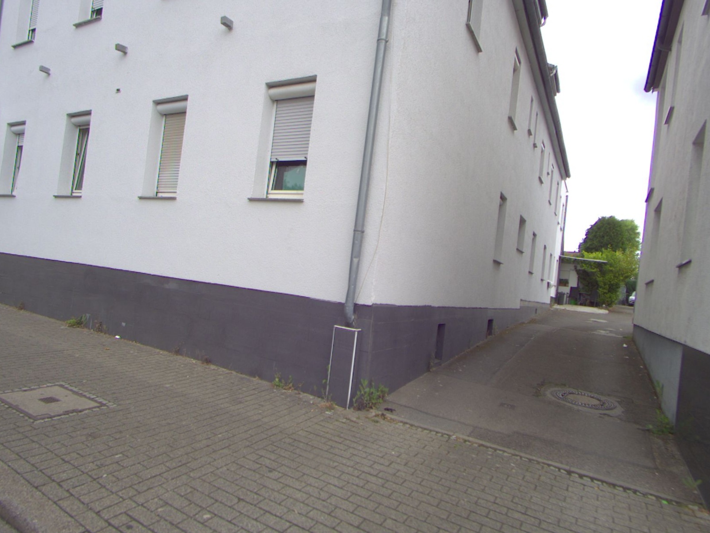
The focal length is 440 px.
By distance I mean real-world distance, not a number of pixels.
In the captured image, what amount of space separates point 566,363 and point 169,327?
665 cm

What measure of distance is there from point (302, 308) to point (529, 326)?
9360 millimetres

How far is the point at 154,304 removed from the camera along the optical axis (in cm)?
623

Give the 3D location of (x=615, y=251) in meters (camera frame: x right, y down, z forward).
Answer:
(17.00, -0.94, 28.69)

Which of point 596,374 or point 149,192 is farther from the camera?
point 596,374

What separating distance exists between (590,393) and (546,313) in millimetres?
12863

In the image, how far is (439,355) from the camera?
6.79 m

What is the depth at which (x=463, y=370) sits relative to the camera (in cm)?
658

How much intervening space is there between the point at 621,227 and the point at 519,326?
21574mm

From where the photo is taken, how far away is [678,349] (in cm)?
513

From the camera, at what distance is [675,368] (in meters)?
5.15

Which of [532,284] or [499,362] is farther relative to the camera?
[532,284]

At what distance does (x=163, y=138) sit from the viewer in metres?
6.76

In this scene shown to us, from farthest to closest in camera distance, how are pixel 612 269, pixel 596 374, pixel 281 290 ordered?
pixel 612 269
pixel 596 374
pixel 281 290

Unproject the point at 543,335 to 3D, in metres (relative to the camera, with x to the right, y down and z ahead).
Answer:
(4.67, 1.65, 10.84)

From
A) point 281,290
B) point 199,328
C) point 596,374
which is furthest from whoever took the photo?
point 596,374

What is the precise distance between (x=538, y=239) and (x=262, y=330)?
12191 millimetres

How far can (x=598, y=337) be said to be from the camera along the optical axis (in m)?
11.6

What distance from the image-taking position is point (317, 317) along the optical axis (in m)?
4.87

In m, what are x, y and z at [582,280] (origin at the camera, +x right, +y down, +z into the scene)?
(12.84, 0.80, 24.78)

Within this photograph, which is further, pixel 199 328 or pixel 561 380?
pixel 561 380

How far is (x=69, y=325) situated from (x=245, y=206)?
4.00 metres

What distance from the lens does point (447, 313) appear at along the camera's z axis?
672cm
